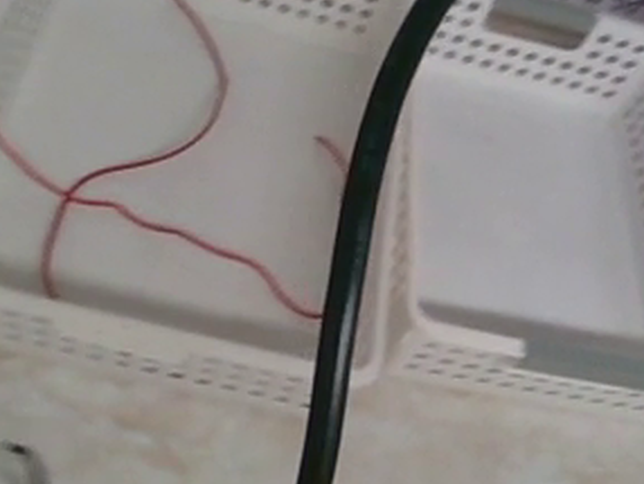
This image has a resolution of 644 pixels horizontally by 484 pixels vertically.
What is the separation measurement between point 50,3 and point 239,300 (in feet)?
0.864

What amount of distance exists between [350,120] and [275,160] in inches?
2.80

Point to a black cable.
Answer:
(361, 232)

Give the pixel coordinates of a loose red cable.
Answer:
(124,165)

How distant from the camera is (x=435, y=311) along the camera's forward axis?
57.1cm

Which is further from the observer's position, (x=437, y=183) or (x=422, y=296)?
(x=437, y=183)

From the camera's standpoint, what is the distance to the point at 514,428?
542 millimetres

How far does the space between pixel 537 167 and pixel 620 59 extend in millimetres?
105

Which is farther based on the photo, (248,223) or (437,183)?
(437,183)

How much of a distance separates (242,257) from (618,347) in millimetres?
256

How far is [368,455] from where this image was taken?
50.7 centimetres

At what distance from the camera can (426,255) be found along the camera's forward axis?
0.592 m

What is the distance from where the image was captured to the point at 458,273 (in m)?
0.593

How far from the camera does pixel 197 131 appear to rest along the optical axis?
601 millimetres

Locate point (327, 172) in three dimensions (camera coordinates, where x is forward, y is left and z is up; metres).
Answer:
(0.610, -0.004, 0.048)

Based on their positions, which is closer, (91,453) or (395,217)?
(91,453)

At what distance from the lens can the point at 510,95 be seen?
698mm

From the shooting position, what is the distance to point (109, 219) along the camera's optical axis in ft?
1.791

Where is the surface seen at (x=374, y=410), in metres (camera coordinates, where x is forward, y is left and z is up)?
(0.524, -0.031, -0.099)
